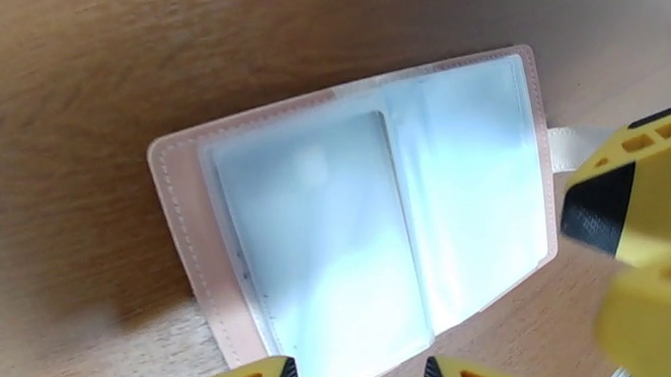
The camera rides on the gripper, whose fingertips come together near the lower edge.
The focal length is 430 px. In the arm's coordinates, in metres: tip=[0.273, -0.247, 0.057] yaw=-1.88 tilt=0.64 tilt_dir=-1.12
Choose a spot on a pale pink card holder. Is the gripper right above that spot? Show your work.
Pale pink card holder: at (351, 218)
Spot straight below the gripper: (305, 299)
Error right in the picture ~ 0.017 m
Error up in the picture ~ 0.025 m
Picture right, in the arm's axes = (cos(yaw), sin(yaw)) = (cos(-1.88), sin(-1.88)) = (-0.304, -0.953)
Picture up, in the arm's axes = (-sin(yaw), cos(yaw)) = (0.953, -0.304)
Move = error right * picture right + error up * picture up = 0.017 * (-0.304, -0.953) + 0.025 * (0.953, -0.304) = (0.019, -0.024) m
Goal = tip + move = (0.273, -0.247) + (0.019, -0.024) = (0.292, -0.271) m
Length of the move = sqrt(0.019**2 + (-0.024)**2) = 0.031 m
Lined up (within 0.02 m)? 0.031 >= 0.02, so no
